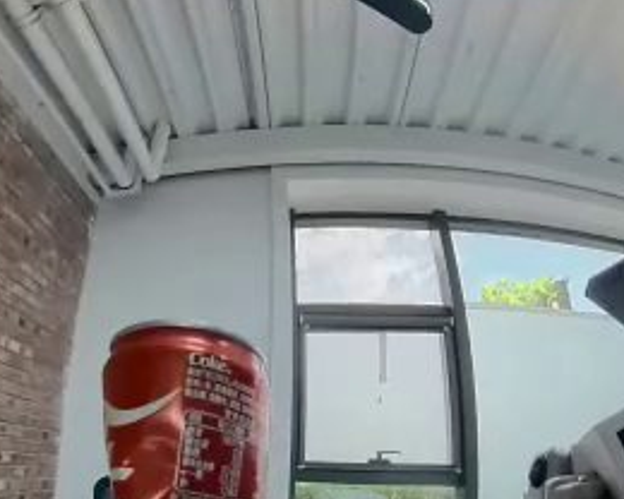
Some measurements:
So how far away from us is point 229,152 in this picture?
Roughly 206.3 centimeters
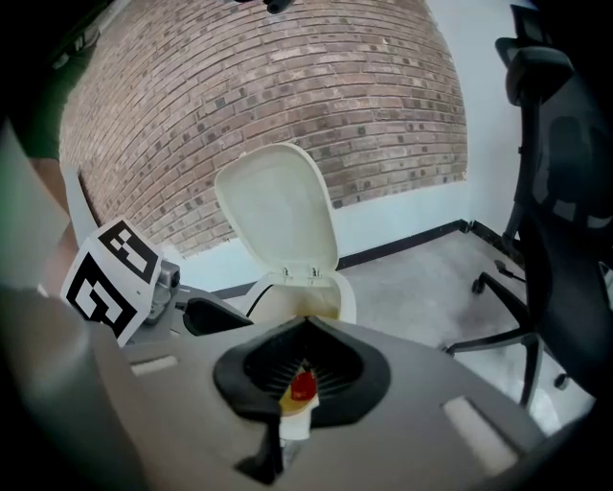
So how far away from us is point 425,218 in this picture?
Roughly 70.9 centimeters
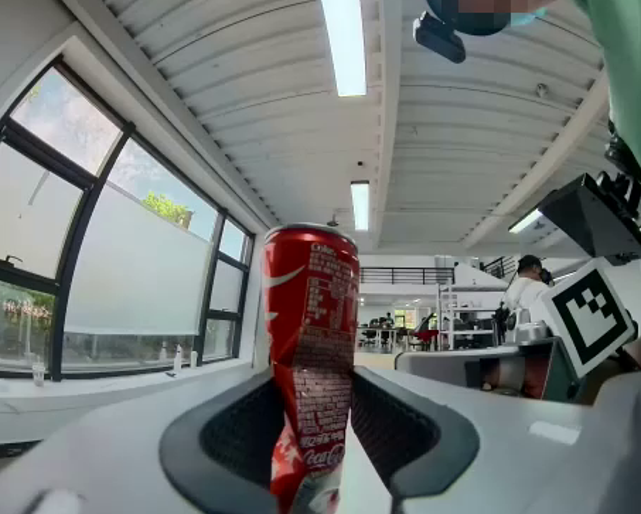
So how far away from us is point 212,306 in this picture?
Roughly 261.2 centimeters
